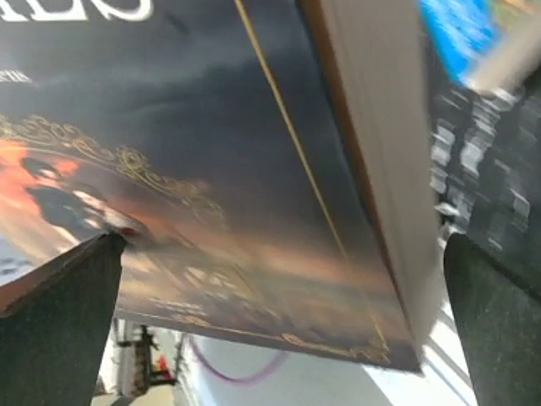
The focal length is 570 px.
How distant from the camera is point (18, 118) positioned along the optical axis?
12.1 cm

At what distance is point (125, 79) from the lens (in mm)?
97

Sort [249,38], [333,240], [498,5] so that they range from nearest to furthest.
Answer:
[249,38]
[333,240]
[498,5]

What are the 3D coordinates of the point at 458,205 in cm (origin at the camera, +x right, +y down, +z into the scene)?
(15.2, 0.2, 45.5)

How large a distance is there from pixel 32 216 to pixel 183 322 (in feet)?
0.187

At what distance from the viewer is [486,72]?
38.5 cm

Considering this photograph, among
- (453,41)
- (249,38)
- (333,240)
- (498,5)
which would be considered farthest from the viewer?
(453,41)

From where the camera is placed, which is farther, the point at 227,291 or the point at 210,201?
the point at 227,291

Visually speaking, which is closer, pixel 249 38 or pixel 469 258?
pixel 249 38

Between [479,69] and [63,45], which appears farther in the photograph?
[479,69]

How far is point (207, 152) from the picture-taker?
105mm

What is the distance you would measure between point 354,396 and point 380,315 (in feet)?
1.630

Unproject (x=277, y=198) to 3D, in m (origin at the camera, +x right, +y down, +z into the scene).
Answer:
(0.001, -0.001, 0.109)

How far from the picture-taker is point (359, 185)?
0.097m

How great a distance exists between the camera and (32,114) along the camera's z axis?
11.7 centimetres

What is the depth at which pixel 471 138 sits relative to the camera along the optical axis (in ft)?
1.441

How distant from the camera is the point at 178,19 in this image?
0.266ft

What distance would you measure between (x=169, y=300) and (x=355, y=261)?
0.076 metres

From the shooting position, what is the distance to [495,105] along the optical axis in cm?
41.7

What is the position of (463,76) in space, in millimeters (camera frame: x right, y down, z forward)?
(137, -90, 395)

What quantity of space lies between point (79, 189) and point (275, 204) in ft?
0.178

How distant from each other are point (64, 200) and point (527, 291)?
109 millimetres

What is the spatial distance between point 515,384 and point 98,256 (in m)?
0.092
